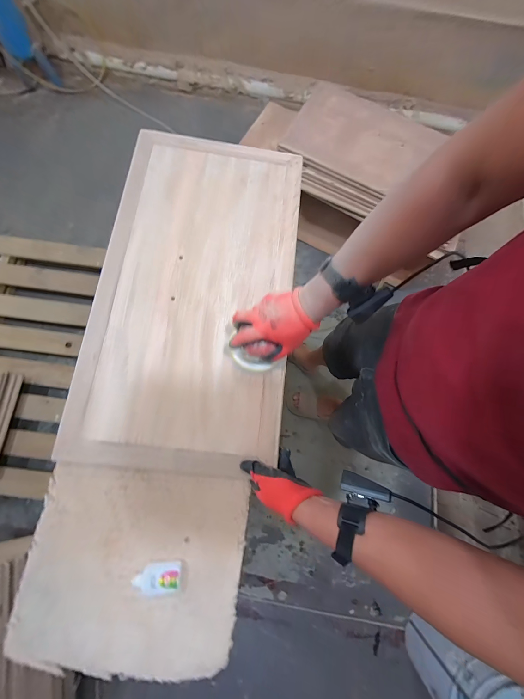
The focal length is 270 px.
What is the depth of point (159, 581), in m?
0.429
